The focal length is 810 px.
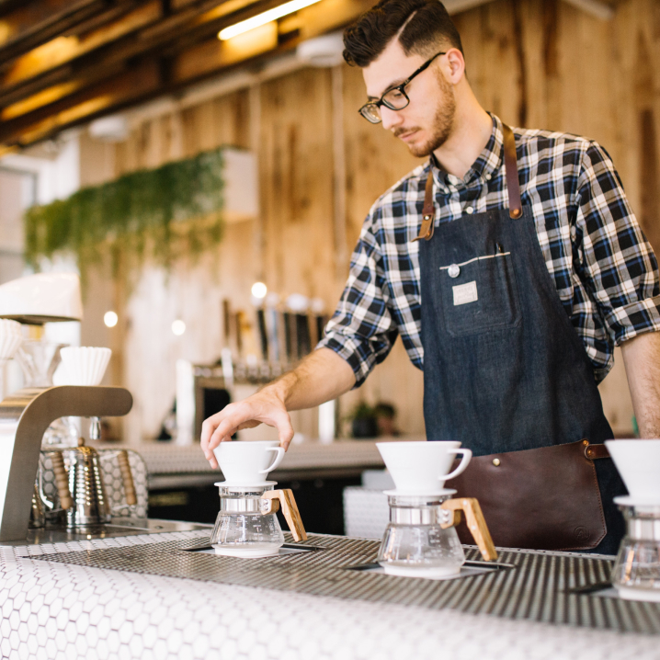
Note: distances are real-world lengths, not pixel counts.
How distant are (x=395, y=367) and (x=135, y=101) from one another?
7.40ft

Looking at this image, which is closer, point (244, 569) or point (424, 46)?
point (244, 569)

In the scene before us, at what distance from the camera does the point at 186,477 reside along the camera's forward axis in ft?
9.57

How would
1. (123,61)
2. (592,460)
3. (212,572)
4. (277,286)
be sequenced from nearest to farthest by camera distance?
(212,572) → (592,460) → (123,61) → (277,286)

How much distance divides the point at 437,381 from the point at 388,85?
24.0 inches

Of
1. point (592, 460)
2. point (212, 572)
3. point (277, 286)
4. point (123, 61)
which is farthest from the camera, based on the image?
point (277, 286)

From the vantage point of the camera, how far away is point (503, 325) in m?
1.56

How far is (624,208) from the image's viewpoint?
155 cm

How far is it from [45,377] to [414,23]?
3.30 ft

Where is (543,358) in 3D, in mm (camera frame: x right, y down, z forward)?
(401, 53, 1529)

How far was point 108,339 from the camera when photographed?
23.4 ft

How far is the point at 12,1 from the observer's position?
3.60 metres

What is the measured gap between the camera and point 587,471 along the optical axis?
4.78 feet

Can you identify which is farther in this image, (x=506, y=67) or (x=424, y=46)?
(x=506, y=67)

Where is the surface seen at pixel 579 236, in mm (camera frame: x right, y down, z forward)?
(485, -181, 1586)

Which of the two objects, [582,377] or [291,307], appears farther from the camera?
[291,307]

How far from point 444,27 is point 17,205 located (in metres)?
6.69

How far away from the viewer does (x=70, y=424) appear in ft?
5.05

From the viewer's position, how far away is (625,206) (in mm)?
1547

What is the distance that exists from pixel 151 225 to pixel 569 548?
524 cm

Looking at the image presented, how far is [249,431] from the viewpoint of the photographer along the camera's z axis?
3879 mm

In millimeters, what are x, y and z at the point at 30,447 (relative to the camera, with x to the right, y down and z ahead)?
(-466, 182, 1258)

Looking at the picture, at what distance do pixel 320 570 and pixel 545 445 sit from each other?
2.49 feet
